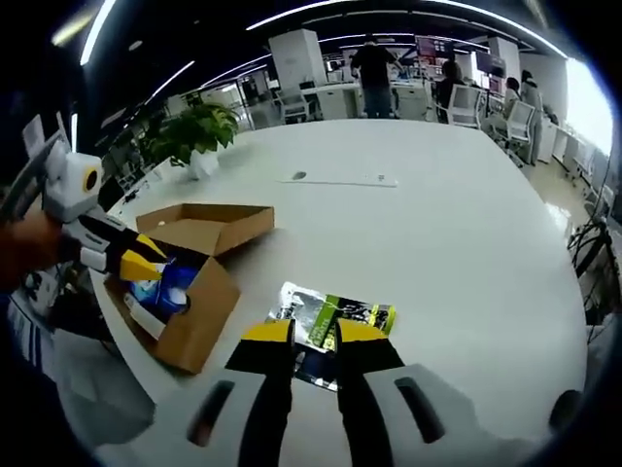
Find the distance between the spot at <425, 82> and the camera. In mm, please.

The camera is 2103 mm from the spot at <425, 82>.

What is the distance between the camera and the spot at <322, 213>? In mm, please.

Roughly 399 mm.

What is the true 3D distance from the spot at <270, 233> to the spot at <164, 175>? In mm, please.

~1127 mm

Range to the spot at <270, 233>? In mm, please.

389 mm.

